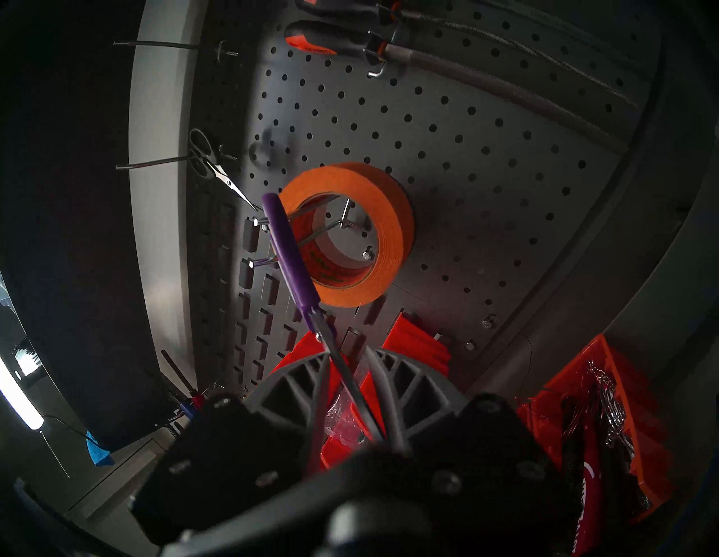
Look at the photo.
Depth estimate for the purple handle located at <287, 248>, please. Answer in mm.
approx. 128 mm
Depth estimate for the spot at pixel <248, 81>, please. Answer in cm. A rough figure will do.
approx. 30 cm
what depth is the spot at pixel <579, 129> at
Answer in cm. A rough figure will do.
approx. 18 cm
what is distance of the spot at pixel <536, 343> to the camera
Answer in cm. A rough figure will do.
approx. 27 cm
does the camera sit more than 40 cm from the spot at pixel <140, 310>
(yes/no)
yes
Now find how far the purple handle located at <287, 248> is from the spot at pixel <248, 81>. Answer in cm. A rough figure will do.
approx. 30 cm
